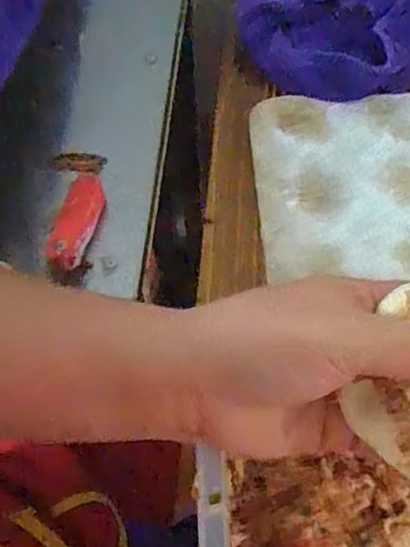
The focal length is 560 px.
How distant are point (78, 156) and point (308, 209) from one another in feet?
0.618

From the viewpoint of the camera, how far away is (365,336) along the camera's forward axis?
0.190 m

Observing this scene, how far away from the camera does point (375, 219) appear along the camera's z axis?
0.455 m

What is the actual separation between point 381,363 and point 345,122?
354mm

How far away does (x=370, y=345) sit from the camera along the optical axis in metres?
0.190

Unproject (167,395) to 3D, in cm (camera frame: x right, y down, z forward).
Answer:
(-1.4, 4.8, 21.7)

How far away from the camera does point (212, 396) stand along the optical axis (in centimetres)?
21.1

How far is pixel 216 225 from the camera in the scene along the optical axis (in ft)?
1.551

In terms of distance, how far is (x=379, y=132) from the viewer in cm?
48.8

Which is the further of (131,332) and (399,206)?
(399,206)

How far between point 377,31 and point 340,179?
14.2cm

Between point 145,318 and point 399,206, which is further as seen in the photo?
point 399,206

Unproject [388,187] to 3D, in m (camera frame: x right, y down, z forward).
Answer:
(0.155, -0.072, 0.465)

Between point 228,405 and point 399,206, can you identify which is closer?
point 228,405

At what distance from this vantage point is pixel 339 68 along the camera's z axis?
0.510 meters

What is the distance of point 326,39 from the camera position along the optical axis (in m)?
0.509

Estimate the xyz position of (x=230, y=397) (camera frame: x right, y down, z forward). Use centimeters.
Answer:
(1.0, 4.7, 20.9)

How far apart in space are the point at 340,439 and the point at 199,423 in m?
0.060

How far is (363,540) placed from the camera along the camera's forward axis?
26.0 cm

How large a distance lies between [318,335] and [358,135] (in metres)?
0.344

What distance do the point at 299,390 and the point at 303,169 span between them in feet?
1.021
